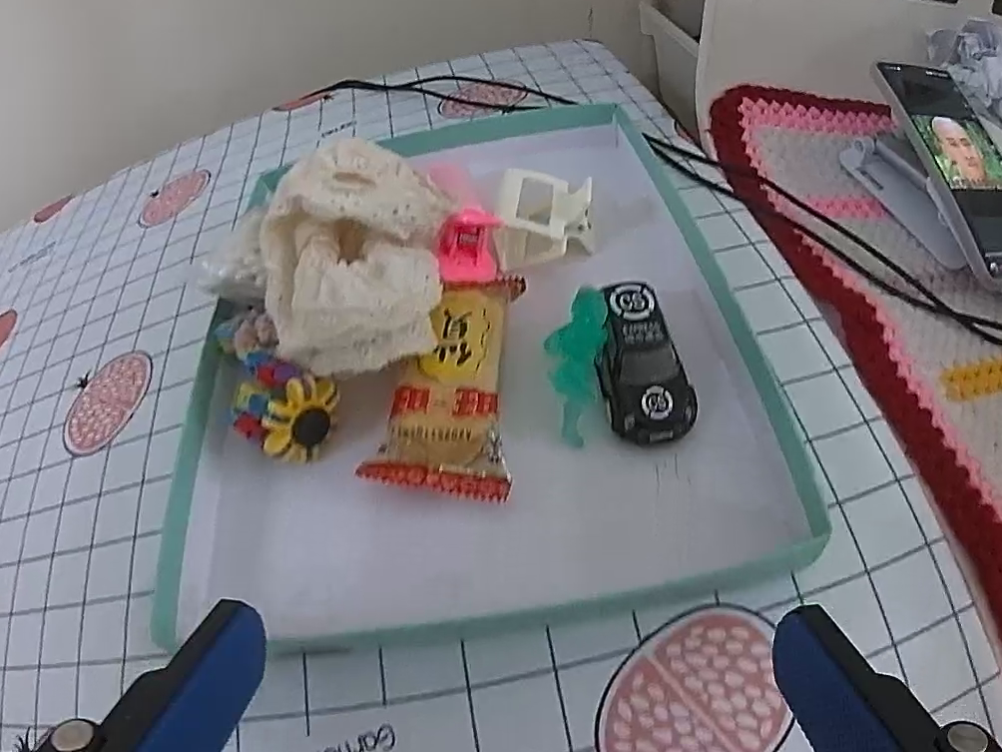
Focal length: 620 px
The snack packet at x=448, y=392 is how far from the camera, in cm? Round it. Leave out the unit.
22

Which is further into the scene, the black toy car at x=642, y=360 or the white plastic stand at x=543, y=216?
white plastic stand

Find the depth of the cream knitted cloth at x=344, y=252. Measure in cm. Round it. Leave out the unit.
23

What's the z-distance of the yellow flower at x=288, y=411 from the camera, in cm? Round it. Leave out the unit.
22

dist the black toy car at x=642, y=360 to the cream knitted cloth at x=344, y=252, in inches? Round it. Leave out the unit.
5

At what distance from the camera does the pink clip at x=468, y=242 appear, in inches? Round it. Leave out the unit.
10

